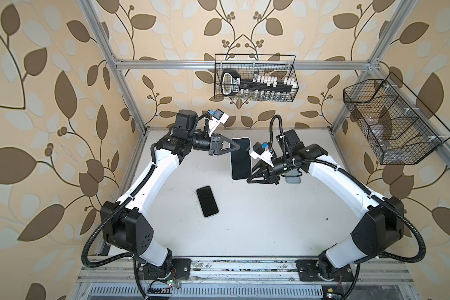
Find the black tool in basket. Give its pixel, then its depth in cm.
(232, 83), 84.7 cm
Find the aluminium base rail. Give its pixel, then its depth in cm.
(272, 270), 75.9 cm
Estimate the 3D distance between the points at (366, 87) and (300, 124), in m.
0.376
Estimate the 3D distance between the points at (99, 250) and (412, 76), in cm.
140.7
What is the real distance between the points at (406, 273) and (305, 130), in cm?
78.3
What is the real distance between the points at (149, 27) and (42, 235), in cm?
83.3
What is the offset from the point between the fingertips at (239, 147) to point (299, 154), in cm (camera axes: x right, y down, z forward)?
16.8, 2.2, -8.7
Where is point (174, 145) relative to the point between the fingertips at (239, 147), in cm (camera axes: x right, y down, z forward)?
-19.0, -0.4, -10.8
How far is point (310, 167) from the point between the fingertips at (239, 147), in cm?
22.6
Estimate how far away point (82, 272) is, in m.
0.756
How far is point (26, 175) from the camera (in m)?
0.553
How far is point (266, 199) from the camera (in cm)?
93.3
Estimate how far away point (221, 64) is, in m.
0.909
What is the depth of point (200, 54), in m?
0.914
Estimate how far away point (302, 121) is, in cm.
120.8
